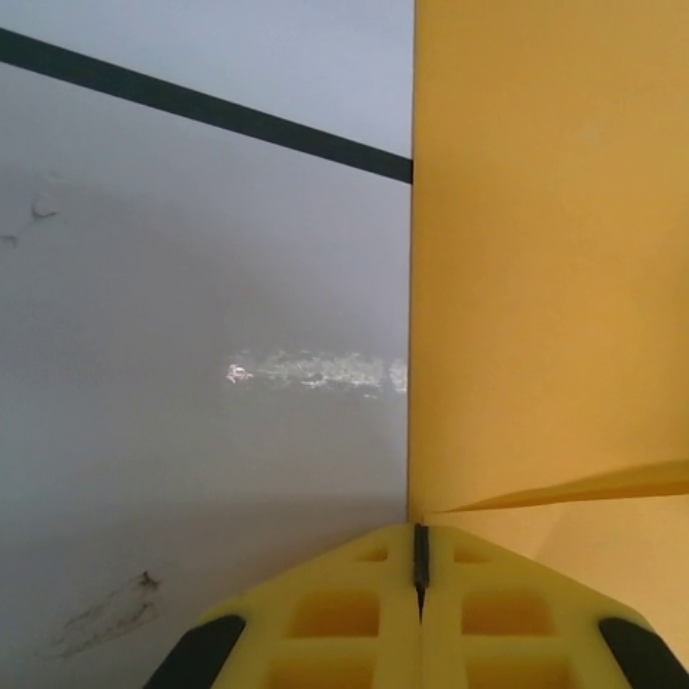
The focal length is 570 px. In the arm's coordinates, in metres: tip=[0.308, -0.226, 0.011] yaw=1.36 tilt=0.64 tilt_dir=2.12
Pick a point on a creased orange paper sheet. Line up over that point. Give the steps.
Creased orange paper sheet: at (619, 157)
Going straight down, the gripper lands at: (417, 551)
Error right in the picture ≈ 0.042 m
Error up in the picture ≈ 0.070 m
Picture right, in the arm's axes = (cos(yaw), sin(yaw)) = (cos(1.36), sin(1.36)) = (0.209, 0.978)
Picture up, in the arm's axes = (-sin(yaw), cos(yaw)) = (-0.978, 0.209)
Move = error right · picture right + error up · picture up = 0.042 · (0.209, 0.978) + 0.070 · (-0.978, 0.209) = (-0.060, 0.056) m
Goal = tip + move = (0.308, -0.226) + (-0.060, 0.056) = (0.248, -0.170) m
Distance to move = √((-0.060)² + 0.056²) = 0.082 m
Lined up before moving (within 0.02 m)? 0.082 ≥ 0.02, so no
